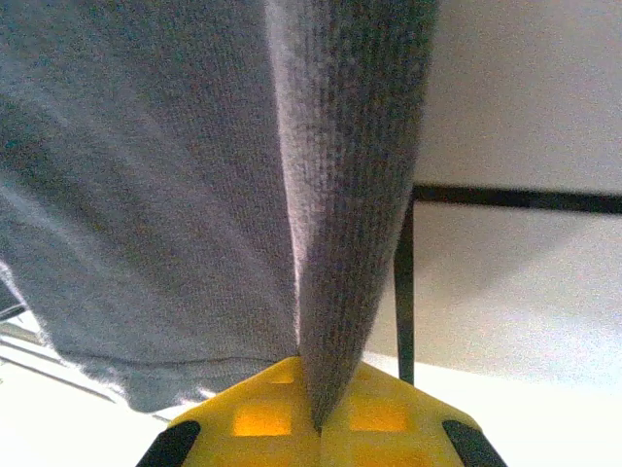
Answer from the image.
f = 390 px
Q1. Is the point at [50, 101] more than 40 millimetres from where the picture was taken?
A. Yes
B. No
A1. A.

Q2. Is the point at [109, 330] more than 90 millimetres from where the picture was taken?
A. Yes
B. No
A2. A.

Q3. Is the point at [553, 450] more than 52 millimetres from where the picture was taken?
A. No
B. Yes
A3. B.

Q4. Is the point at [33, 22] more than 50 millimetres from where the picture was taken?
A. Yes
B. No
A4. A.

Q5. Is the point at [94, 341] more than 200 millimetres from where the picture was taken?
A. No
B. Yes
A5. A.

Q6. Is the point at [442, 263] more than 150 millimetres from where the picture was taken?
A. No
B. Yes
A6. A.

